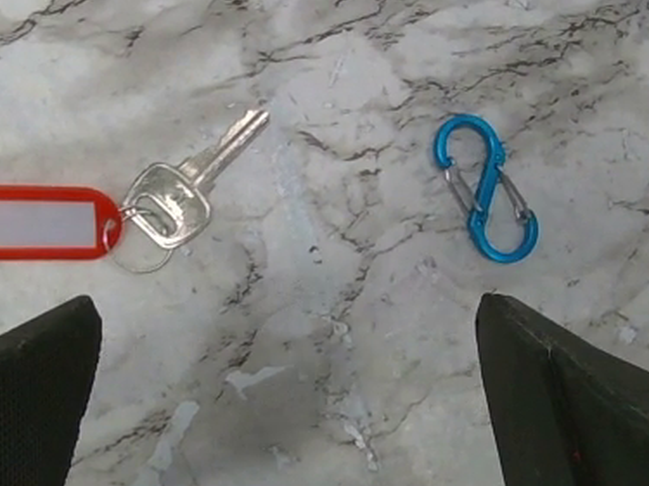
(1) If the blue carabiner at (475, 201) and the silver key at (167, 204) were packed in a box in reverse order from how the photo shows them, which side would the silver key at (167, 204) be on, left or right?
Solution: Right
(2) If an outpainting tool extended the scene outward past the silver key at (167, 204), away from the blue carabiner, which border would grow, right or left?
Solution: Left
